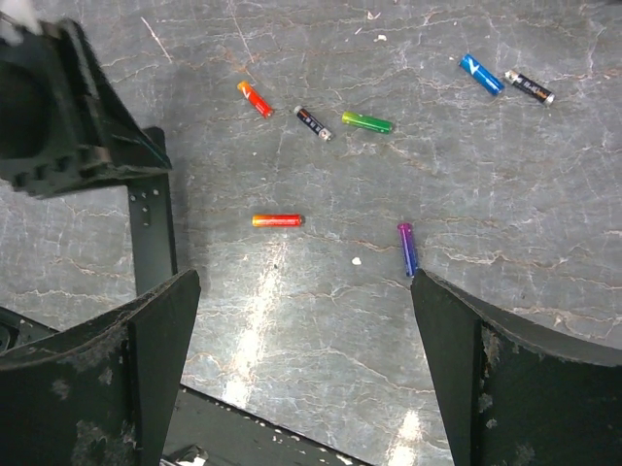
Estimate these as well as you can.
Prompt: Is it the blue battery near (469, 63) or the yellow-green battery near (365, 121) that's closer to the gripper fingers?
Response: yellow-green battery

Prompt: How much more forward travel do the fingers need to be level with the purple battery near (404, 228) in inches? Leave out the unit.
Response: 4.6

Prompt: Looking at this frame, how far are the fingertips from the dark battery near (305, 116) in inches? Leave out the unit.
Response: 8.7

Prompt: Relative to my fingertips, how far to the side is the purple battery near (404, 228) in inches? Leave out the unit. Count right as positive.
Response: 3.2

